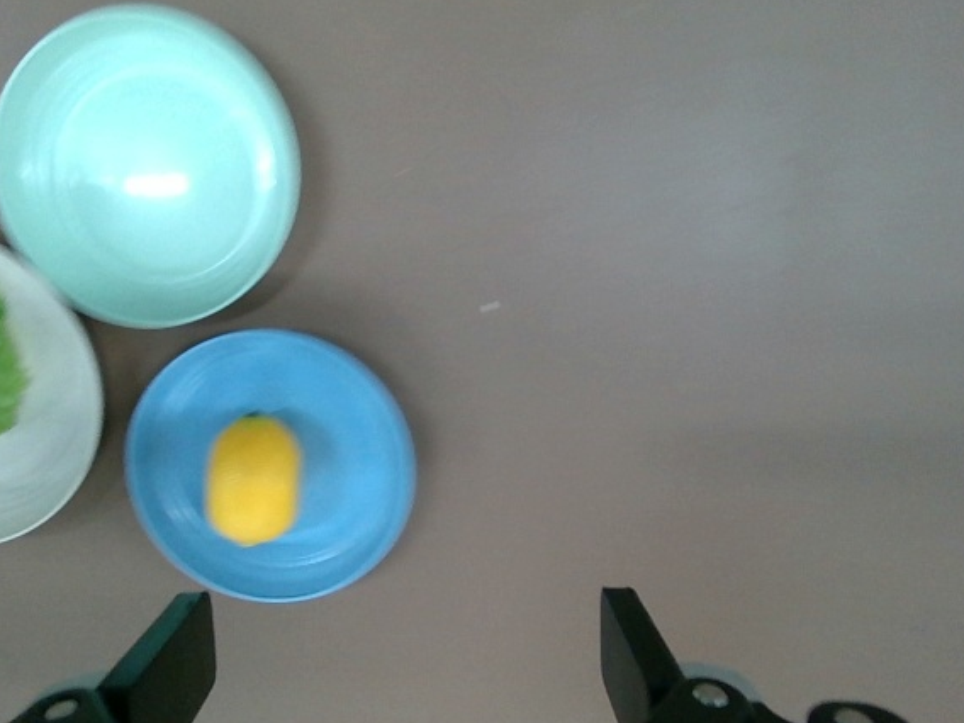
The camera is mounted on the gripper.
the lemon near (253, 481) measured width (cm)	6
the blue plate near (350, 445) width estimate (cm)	20
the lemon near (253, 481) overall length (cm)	8
